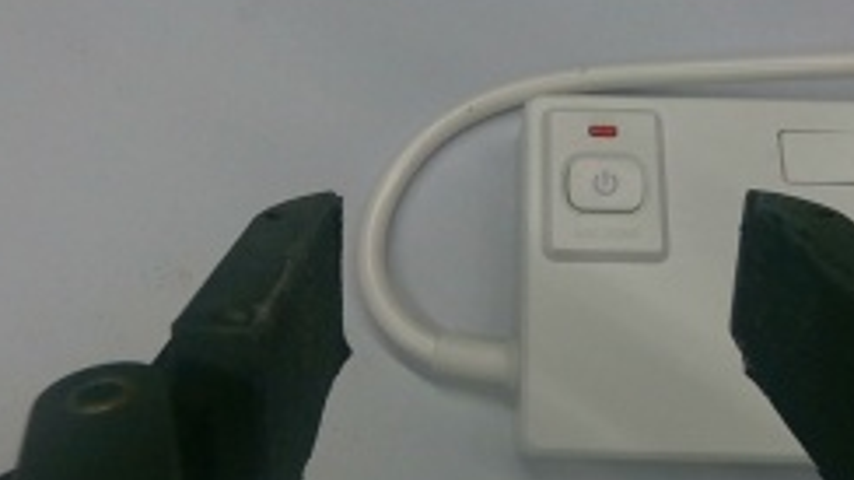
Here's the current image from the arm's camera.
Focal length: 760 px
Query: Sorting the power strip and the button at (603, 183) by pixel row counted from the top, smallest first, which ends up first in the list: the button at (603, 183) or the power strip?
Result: the button
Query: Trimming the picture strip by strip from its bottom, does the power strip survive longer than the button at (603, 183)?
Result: no
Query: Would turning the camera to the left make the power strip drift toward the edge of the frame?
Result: yes
